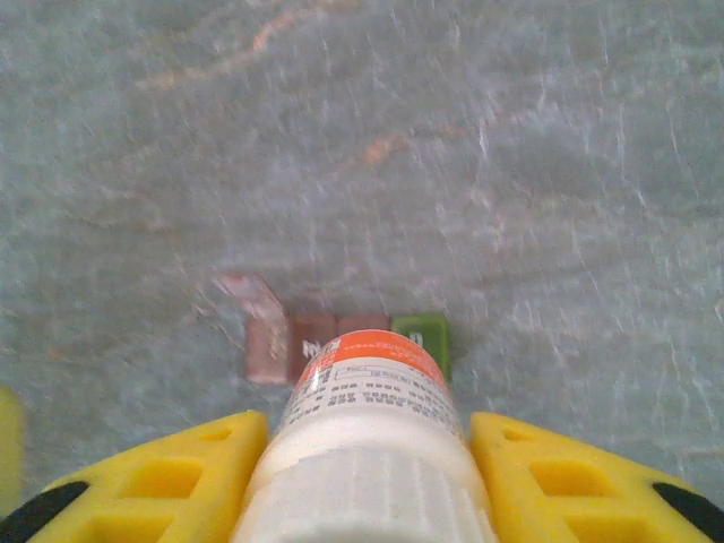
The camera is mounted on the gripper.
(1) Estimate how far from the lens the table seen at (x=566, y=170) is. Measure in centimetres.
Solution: 23.3 centimetres.
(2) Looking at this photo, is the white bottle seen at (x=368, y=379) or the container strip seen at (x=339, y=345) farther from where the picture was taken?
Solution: The container strip.
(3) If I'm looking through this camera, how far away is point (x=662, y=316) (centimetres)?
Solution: 21.6 centimetres.
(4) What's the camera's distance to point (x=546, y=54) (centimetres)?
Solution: 24.0 centimetres.
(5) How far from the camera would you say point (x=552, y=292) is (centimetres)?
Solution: 23.0 centimetres.
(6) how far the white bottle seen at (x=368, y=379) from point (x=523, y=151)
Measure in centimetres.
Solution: 19.7 centimetres.
